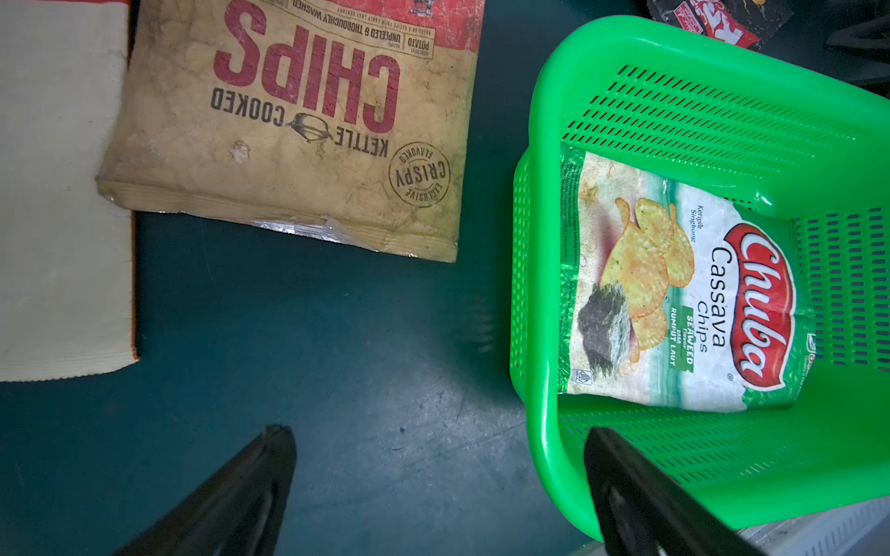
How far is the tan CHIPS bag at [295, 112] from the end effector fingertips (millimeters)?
200 millimeters
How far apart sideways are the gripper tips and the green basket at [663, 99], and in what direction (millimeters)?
Right 146 millimeters
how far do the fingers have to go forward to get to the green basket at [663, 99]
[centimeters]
16.7 centimeters
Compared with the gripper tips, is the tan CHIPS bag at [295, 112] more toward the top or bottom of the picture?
Top
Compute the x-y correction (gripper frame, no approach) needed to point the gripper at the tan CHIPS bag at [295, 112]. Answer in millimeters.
Left 93 millimeters / up 82 millimeters
